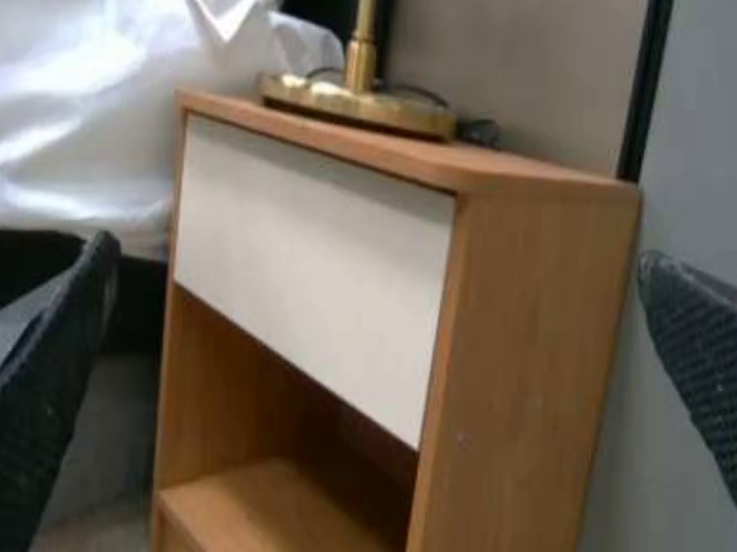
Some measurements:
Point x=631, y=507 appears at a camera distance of 604 mm.
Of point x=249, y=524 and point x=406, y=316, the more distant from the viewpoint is point x=249, y=524.
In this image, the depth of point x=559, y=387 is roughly 535 mm.
